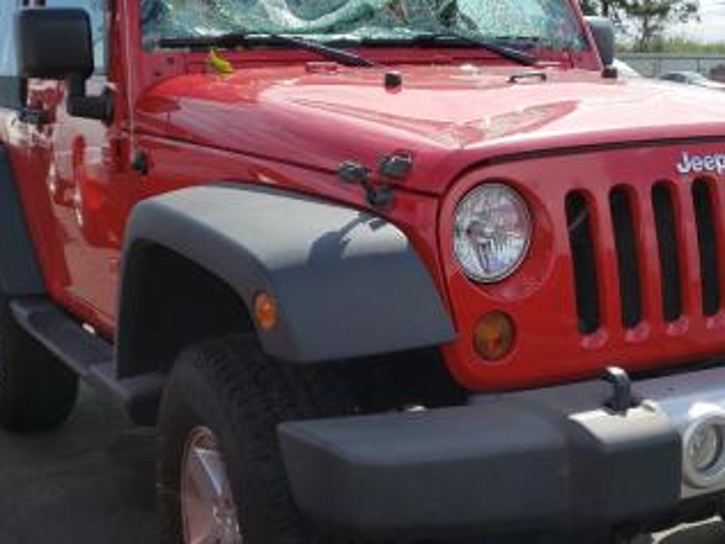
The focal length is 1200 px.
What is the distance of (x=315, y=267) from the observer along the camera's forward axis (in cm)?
227

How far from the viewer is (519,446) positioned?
7.08 feet

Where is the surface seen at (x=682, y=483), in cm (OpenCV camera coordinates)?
(61, 40, 225)

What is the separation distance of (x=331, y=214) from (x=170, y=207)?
448mm

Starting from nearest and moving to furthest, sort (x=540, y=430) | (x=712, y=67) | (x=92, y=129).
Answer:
(x=540, y=430)
(x=92, y=129)
(x=712, y=67)

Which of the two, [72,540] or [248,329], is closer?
[248,329]

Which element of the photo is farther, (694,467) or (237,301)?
(237,301)

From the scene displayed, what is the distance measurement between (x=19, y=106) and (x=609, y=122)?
9.09 ft

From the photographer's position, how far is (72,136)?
4.04 meters

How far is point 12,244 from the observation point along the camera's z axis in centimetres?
463

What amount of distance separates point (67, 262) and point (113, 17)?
0.99 metres

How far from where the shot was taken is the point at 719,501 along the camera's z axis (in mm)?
2433

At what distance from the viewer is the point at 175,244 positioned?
2.68 meters

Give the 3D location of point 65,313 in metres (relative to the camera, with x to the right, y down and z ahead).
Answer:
(-1.07, 0.15, 4.44)

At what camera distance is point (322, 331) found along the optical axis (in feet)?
7.24

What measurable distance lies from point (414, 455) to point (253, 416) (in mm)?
473

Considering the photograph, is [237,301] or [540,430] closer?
[540,430]

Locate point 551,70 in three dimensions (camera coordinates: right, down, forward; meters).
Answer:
(0.60, -0.64, 3.77)

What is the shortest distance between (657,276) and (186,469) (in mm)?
1207

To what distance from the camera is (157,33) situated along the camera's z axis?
3659mm

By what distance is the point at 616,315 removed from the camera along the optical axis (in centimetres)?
245

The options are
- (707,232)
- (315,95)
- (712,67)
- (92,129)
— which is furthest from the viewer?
(712,67)

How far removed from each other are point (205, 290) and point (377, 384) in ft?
2.22
